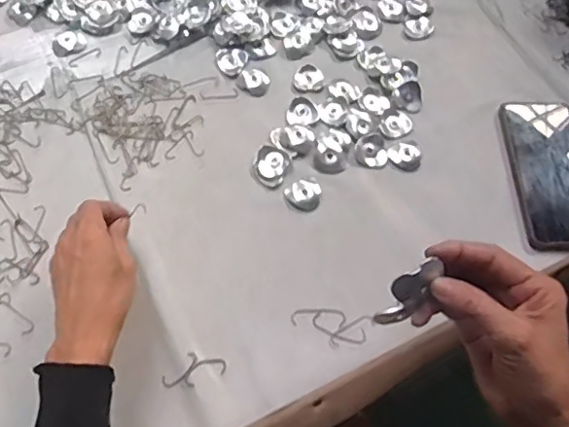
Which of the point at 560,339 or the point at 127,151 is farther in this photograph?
the point at 127,151

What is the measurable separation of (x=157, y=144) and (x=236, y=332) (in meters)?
0.216

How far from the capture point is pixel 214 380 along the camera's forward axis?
510 mm

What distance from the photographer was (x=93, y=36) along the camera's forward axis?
649mm

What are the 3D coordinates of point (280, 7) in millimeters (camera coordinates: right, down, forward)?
(-5, -253, 678)

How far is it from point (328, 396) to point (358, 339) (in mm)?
56

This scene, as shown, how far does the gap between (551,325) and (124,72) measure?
1.640 feet

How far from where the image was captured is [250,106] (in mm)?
626

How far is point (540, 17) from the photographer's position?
0.711 metres

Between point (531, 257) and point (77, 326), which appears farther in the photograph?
point (531, 257)

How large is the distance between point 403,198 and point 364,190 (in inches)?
1.63

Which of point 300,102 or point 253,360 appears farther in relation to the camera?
point 300,102

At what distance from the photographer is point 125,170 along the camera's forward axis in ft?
1.919

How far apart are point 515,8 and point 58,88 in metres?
0.567

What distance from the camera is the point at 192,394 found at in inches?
19.77

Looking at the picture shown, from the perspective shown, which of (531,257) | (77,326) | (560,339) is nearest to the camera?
(560,339)

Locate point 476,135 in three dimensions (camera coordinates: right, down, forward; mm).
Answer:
(211, -87, 629)

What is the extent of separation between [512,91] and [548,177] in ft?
0.373

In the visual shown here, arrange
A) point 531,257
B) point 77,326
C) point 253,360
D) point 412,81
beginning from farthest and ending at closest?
point 412,81 → point 531,257 → point 253,360 → point 77,326

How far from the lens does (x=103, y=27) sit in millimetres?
651

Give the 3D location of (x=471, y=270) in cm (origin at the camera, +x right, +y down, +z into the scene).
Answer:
(11.8, 3.6, 36.6)

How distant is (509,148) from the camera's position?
24.67 inches

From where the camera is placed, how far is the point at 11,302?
0.526 m
